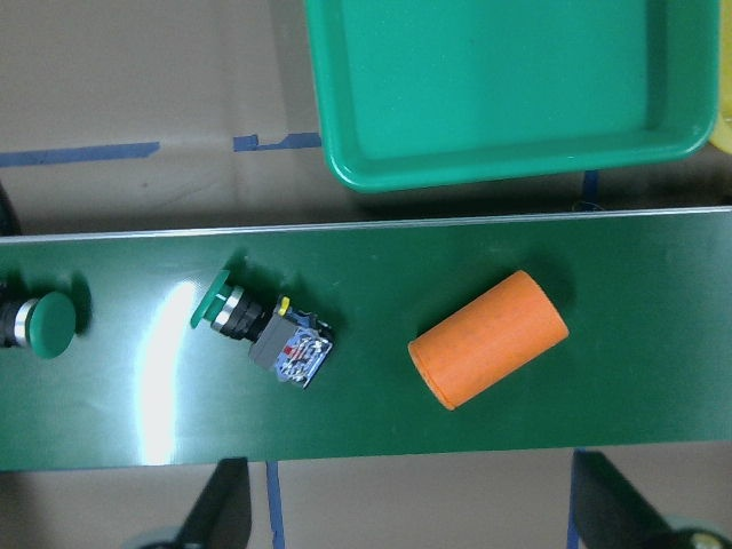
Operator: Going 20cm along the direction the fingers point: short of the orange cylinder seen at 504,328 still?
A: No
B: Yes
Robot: A: No
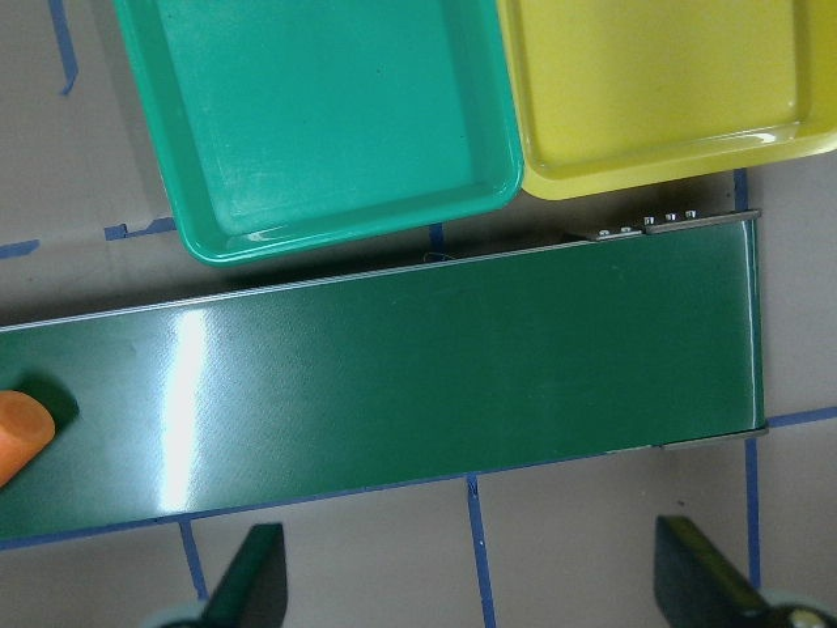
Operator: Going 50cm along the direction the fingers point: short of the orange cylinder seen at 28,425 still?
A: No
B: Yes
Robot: A: No
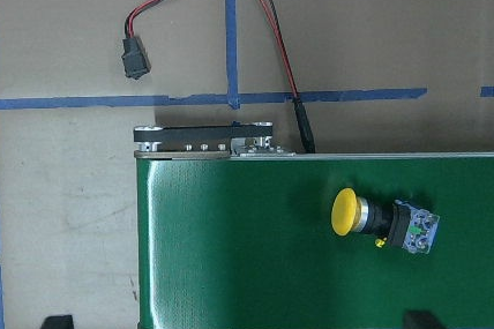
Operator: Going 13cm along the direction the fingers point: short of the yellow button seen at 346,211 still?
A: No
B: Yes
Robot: B: Yes
